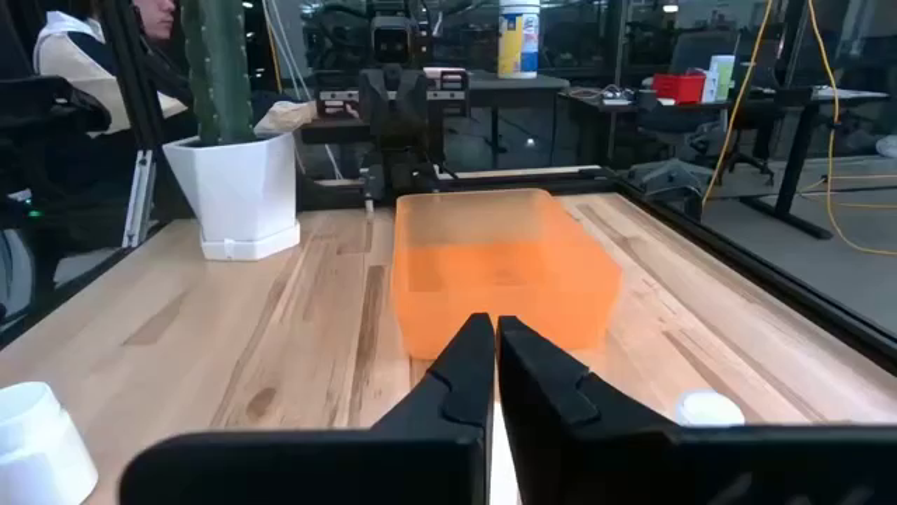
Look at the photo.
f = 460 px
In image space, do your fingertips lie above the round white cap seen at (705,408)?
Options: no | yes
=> yes
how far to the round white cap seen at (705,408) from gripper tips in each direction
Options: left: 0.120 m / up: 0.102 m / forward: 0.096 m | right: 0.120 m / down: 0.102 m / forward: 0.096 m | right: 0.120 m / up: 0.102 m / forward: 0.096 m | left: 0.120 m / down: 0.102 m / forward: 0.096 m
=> right: 0.120 m / down: 0.102 m / forward: 0.096 m
